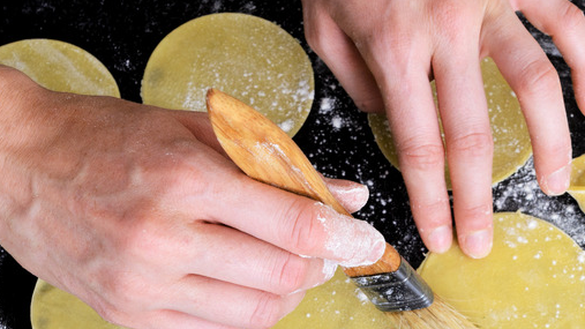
- Between the pastry brush at (373, 278) and the wooden brush handle, which is further from where the shot was taken?
- the pastry brush
- Check the length of the wooden brush handle. (Unit: centimeters)
- 9.1cm
